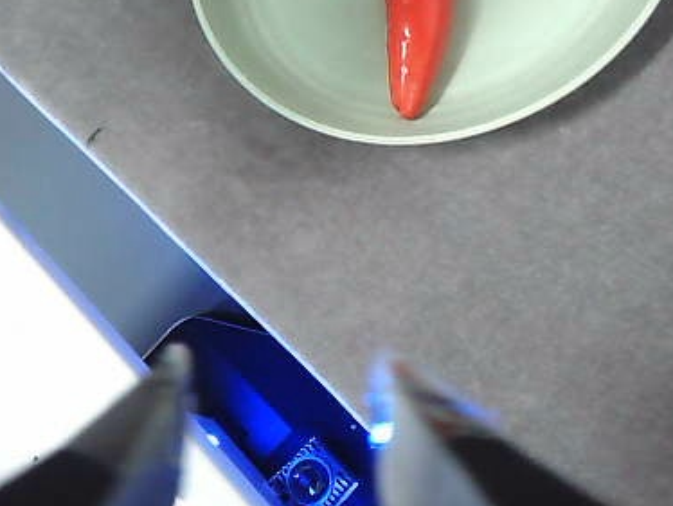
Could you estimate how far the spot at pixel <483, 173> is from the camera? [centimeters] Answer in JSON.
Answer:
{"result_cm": 31.9}
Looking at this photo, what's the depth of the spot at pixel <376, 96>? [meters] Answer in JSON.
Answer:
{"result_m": 0.327}
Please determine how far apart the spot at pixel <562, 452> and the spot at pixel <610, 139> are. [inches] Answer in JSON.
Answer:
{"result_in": 4.6}
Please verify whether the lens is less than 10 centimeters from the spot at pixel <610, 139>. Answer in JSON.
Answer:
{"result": false}
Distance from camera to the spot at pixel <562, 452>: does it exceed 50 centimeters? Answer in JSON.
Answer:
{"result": false}
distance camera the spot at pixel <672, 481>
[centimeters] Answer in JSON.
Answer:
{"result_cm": 28.5}
